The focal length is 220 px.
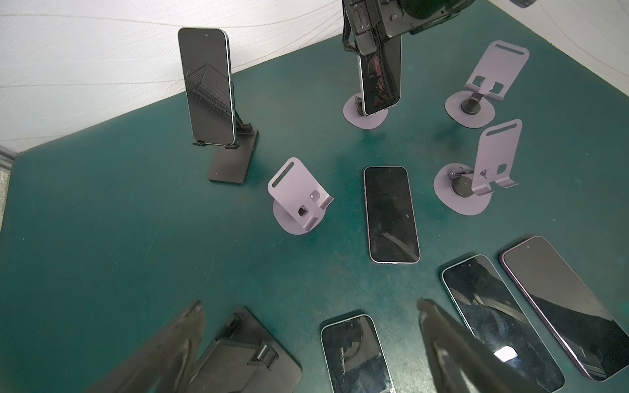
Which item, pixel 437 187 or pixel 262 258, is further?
pixel 437 187

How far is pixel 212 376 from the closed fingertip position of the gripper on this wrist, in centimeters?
17.0

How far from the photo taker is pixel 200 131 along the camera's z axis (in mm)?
348

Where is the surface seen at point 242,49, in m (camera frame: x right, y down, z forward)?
(-0.151, -0.292, 0.492)

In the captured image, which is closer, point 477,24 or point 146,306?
point 146,306

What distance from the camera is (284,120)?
17.46 inches

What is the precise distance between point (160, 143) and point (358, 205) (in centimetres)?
40.5

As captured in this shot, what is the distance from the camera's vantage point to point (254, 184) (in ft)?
1.28

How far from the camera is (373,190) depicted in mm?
362

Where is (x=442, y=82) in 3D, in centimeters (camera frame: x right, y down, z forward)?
(27.1, -20.5, 45.3)

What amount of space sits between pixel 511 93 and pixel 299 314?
0.54 meters

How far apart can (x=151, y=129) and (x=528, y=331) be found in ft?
2.27

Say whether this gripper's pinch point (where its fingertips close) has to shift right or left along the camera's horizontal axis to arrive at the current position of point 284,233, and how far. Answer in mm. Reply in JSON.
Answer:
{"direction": "left", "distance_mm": 40}

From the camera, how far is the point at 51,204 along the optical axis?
1.333 feet

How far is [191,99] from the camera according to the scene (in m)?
0.33

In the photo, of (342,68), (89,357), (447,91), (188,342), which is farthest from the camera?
(342,68)

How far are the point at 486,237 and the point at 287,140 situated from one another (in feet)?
1.16

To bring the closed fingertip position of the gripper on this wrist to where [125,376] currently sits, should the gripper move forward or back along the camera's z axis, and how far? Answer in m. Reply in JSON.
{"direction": "back", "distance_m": 0.036}

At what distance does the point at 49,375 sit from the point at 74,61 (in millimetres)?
467

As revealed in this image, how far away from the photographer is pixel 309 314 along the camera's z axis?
30.1cm

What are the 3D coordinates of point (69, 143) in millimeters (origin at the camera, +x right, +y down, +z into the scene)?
(-508, -88, 464)

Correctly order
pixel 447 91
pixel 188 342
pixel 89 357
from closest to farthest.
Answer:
pixel 188 342, pixel 89 357, pixel 447 91

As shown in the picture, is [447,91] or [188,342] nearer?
[188,342]

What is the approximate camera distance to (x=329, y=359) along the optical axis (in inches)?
10.90

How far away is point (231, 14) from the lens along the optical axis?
0.43 meters

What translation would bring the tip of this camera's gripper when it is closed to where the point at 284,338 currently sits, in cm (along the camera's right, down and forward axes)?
(-3.3, 13.5, 19.8)

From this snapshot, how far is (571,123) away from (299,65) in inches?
20.68
